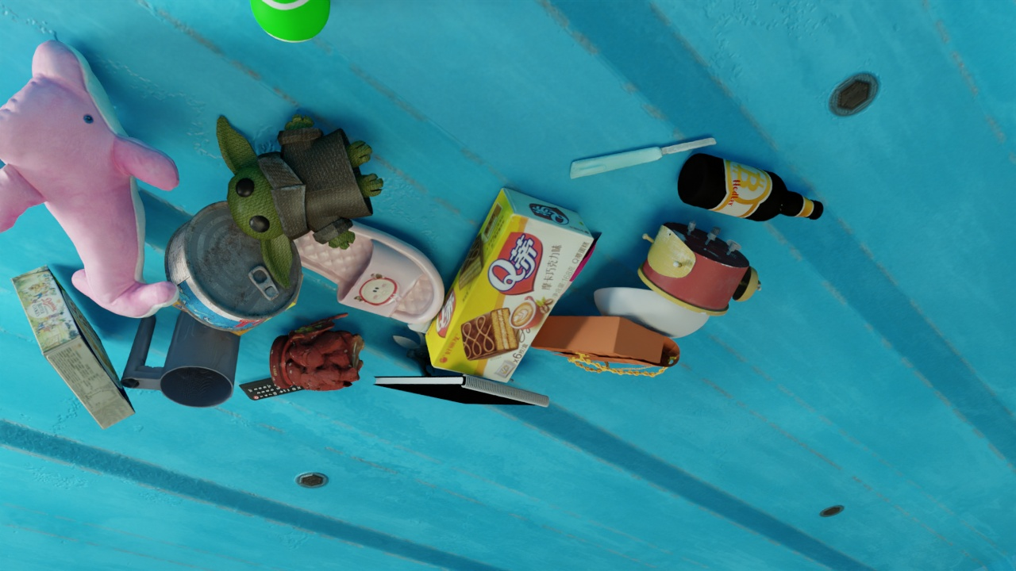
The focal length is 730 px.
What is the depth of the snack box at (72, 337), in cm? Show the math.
Edge pixels: (21, 274), (120, 421)
True span ≈ 20.3 cm
Apparent span = √((120 − 21)² + (421 − 274)²) = 177 px
Depth = focal length × true span / apparent span = 730 × 20.3 / 177 = 83.7 cm
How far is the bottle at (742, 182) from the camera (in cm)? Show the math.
Edge pixels: (678, 174), (823, 211)
True span ≈ 17.3 cm
Apparent span = √((823 − 678)² + (211 − 174)²) = 150 px
Depth = focal length × true span / apparent span = 730 × 17.3 / 150 = 84.2 cm
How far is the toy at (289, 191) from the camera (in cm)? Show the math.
Edge pixels: (289, 121), (288, 285)
True span ≈ 16.4 cm
Apparent span = √((289 − 288)² + (285 − 121)²) = 164 px
Depth = focal length × true span / apparent span = 730 × 16.4 / 164 = 73.0 cm
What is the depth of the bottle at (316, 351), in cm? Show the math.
Edge pixels: (270, 349), (362, 349)
True span ≈ 11.9 cm
Apparent span = 362 − 270 = 92 px
Depth = focal length × true span / apparent span = 730 × 11.9 / 92 = 94.4 cm
